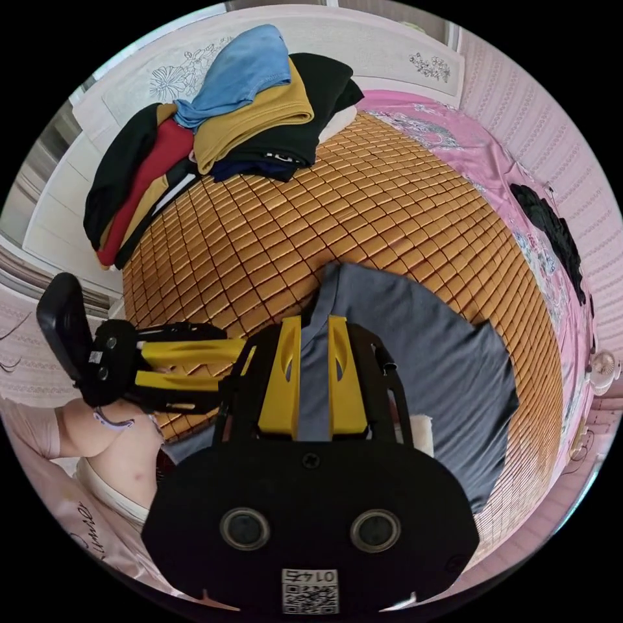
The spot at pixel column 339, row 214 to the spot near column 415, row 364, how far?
approximately 24.1 centimeters
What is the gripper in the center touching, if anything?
It seems to be touching a dark gray garment.
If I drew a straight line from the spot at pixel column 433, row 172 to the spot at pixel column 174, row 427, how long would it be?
approximately 70.5 centimeters
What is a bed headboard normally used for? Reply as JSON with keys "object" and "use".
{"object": "bed headboard", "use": "supporting the back and finishing the head end of a bed"}
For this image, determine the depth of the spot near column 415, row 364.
approximately 19.9 centimeters
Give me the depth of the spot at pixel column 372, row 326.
approximately 21.8 centimeters
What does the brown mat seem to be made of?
It seems to be made of small bamboo or wooden tiles.
